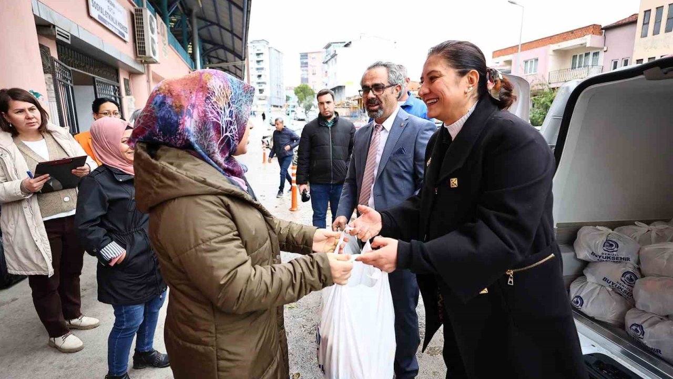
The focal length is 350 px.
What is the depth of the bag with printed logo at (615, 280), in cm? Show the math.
Opposite edges: (587, 264), (634, 285)
Actual size ≈ 35.2 cm
Apparent size = √((634 - 587)² + (285 - 264)²) = 51 px
Distance from the camera = focal length · actual size / apparent size = 350 · 35.2 / 51 = 241.6 cm
